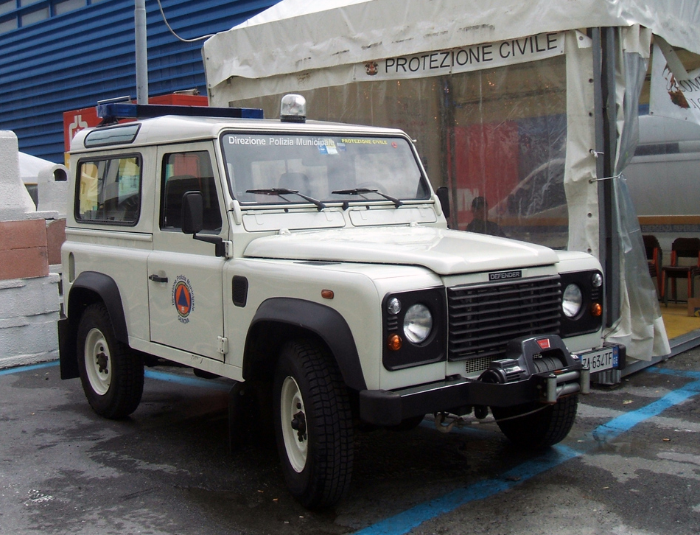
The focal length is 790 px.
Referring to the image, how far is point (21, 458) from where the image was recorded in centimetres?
526

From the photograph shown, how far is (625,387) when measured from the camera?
6.56 meters

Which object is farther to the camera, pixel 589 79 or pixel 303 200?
pixel 589 79

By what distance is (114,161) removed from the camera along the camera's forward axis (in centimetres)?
582

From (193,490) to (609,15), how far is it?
4696 mm

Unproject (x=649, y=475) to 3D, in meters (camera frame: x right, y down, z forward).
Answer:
(1.74, 1.21, 4.56)

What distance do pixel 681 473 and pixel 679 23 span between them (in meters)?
4.38

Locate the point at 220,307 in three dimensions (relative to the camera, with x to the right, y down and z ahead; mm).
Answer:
(-763, 237, 4642)

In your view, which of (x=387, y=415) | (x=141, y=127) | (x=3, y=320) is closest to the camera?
(x=387, y=415)

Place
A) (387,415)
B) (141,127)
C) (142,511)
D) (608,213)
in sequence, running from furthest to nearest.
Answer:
1. (608,213)
2. (141,127)
3. (142,511)
4. (387,415)

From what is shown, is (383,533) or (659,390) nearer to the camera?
(383,533)

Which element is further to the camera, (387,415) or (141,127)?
(141,127)

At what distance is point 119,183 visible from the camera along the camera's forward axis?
5.77 m

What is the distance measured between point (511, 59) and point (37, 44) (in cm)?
1621

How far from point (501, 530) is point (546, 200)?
3.73 metres

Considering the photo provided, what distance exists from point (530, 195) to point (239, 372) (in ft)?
12.0

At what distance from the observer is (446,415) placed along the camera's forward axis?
163 inches

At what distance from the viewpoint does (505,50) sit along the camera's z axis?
22.6 feet

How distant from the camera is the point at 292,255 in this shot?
4366mm

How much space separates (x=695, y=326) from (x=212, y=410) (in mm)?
5243

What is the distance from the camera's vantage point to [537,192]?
276 inches

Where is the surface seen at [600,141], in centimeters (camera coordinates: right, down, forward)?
(205, -104, 642)

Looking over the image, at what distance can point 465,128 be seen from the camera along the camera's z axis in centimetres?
768
